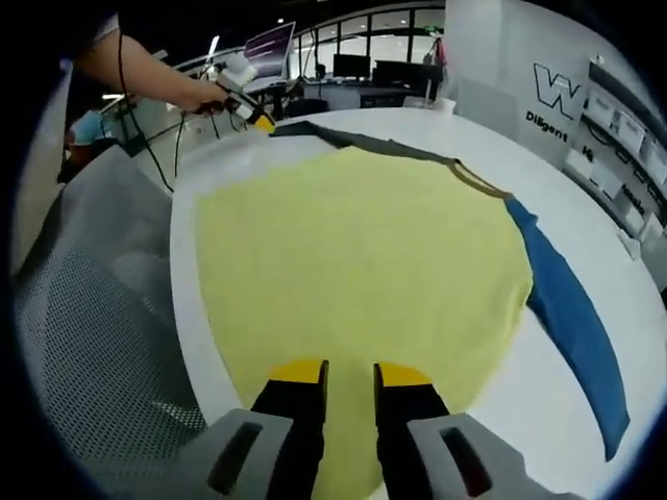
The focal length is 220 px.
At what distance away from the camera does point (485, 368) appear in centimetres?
12.6

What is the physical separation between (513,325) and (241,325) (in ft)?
0.741

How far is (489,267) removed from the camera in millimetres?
187

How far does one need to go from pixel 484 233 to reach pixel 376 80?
9.602 ft

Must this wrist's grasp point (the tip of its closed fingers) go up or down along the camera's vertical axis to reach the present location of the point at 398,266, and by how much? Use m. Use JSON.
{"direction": "up", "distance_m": 0.051}

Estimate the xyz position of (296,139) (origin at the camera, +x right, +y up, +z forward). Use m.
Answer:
(-0.106, 0.264, 0.417)

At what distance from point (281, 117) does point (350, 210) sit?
0.815 m

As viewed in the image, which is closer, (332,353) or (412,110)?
(332,353)

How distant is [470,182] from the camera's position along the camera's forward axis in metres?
0.297

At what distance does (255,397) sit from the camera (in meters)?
0.116

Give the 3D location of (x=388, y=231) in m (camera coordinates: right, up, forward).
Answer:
(0.042, 0.029, 0.217)

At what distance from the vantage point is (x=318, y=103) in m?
2.068

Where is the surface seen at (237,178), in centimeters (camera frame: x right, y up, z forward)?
(-17.2, 13.1, 30.2)

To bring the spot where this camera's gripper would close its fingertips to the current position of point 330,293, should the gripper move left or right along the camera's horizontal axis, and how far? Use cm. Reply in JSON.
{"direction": "left", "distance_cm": 2.3}

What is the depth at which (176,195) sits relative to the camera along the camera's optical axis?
0.293 metres

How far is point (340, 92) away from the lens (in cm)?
183.6

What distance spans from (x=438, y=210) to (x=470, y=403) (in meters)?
0.208

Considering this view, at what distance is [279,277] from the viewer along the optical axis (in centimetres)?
17.9

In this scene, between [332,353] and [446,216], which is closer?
[332,353]

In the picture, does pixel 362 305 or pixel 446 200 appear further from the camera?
pixel 446 200

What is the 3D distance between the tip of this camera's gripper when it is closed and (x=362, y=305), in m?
0.041

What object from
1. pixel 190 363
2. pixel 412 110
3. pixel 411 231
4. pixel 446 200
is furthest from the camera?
pixel 412 110

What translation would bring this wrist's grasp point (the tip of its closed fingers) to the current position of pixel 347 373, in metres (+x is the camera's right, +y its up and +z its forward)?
(-0.010, -0.017, 0.002)

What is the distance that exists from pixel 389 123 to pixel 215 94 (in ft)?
1.484

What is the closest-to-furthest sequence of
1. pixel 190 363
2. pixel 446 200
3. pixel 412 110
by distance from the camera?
pixel 190 363 < pixel 446 200 < pixel 412 110

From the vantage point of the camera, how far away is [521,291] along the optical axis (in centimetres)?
16.3

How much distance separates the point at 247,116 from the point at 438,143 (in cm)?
42.5
